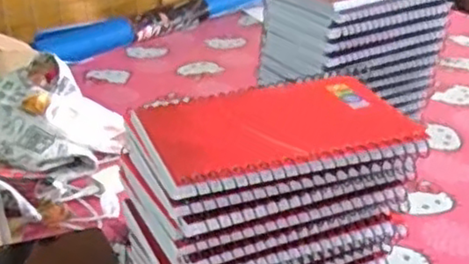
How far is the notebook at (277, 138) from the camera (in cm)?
34.0
